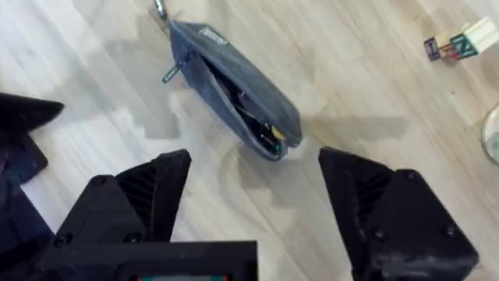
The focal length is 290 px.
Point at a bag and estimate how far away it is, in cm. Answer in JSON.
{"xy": [233, 82], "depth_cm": 35.1}
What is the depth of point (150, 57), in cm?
44.6
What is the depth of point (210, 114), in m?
0.441
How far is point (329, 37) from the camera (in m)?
0.414
